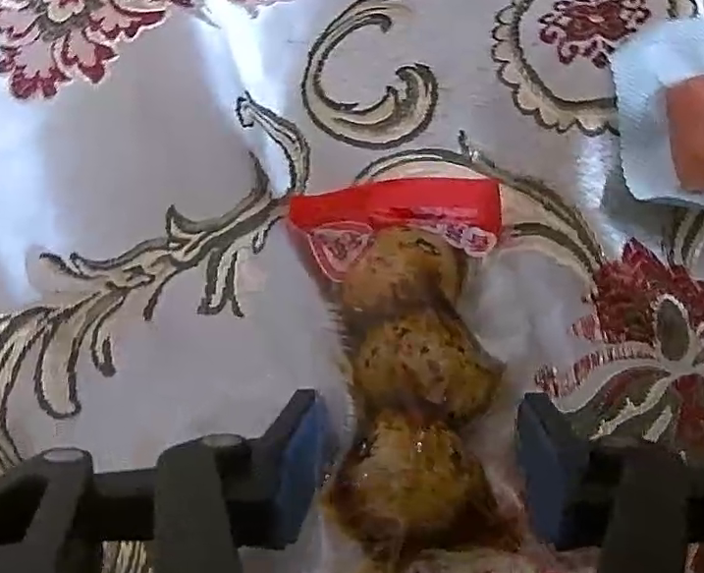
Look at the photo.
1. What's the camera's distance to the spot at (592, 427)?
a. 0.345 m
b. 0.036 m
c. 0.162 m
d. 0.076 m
c
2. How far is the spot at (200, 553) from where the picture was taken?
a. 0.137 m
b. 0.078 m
b
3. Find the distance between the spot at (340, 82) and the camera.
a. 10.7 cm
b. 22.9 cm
b
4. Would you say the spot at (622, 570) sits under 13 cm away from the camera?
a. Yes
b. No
a
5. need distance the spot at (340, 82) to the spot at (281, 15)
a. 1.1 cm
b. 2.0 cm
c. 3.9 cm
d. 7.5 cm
c
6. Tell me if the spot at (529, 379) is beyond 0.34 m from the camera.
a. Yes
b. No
b
